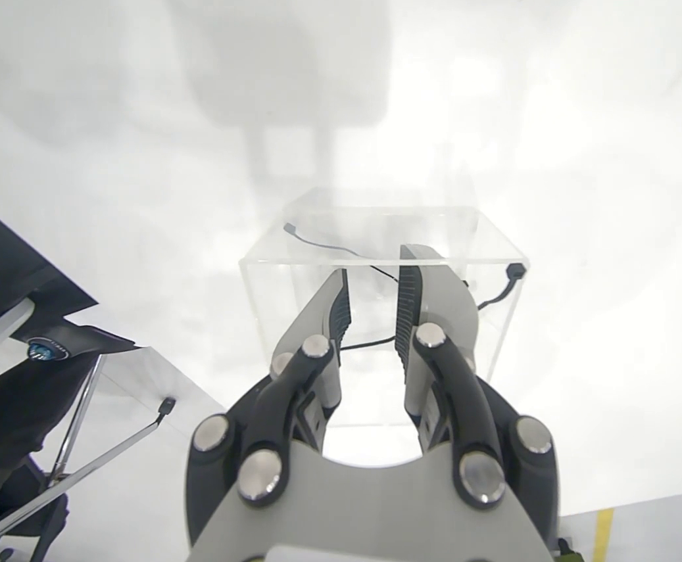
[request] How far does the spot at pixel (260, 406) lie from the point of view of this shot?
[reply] About 8 cm.
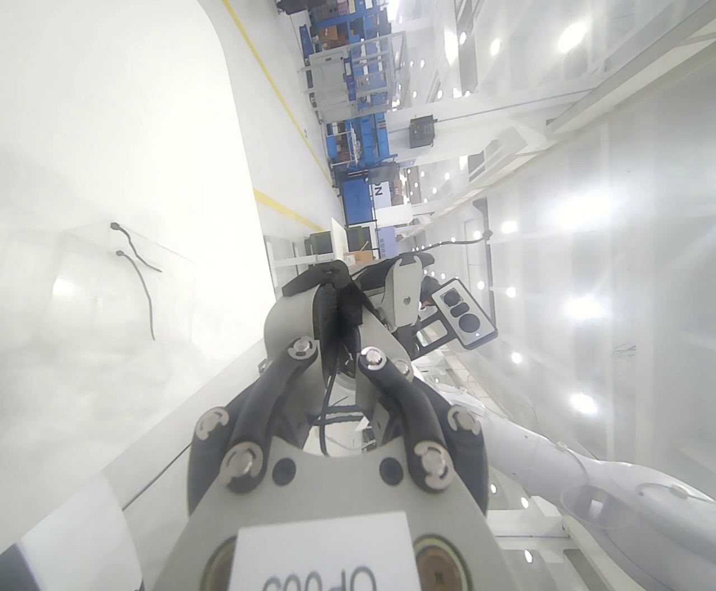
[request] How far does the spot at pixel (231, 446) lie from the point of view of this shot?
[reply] About 6 cm.
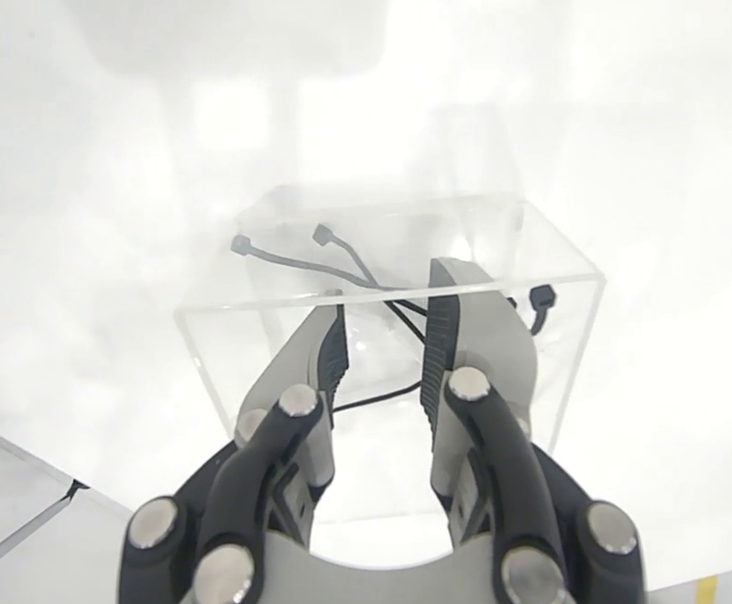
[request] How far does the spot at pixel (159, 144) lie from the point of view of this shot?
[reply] About 11 cm.
